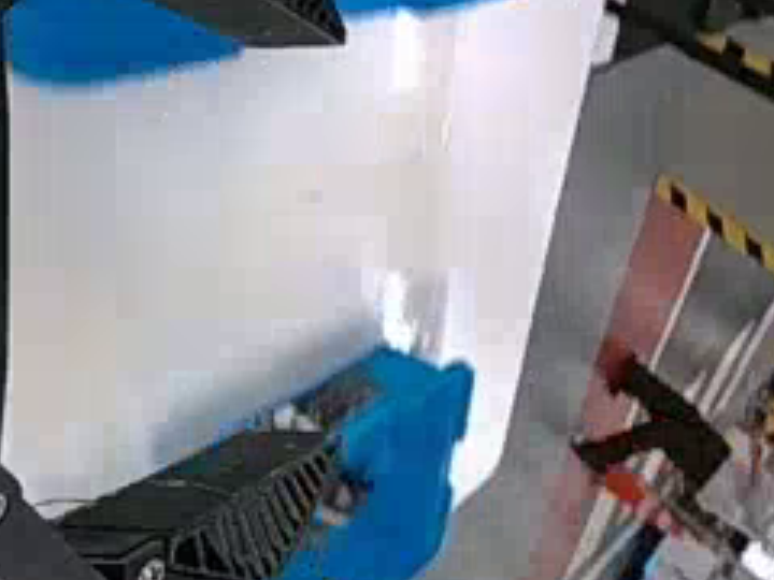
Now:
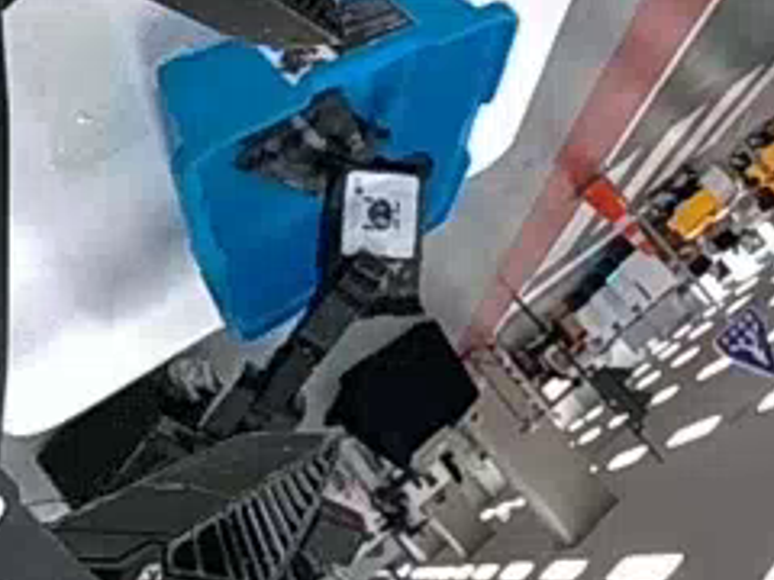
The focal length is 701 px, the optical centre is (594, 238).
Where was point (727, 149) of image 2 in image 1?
[740, 408]
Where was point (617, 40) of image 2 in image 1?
[604, 328]
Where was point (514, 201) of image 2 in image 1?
[529, 502]
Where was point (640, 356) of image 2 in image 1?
out of view
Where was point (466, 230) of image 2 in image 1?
[482, 543]
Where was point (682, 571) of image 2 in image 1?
out of view
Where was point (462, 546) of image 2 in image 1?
out of view
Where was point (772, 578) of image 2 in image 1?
out of view
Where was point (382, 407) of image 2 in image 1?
out of view
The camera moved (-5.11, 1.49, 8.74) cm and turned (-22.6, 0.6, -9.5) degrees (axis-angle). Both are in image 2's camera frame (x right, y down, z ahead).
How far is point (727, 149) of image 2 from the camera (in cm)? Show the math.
Match in image 1: (740, 408)
Lens distortion: small
Corrected for the turn = (740, 408) rotated by (22.6, -0.6, 9.5) degrees = (723, 149)
Disparity in x = 723 - 727 = -4 px, too small to triangulate
Depth by eye ≈ 957.8 cm
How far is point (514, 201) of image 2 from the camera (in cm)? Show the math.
Match in image 1: (529, 502)
Lens distortion: small
Corrected for the turn = (529, 502) rotated by (22.6, -0.6, 9.5) degrees = (508, 201)
Disparity in x = 508 - 514 = -6 px, too small to triangulate
Depth by eye ≈ 429.9 cm
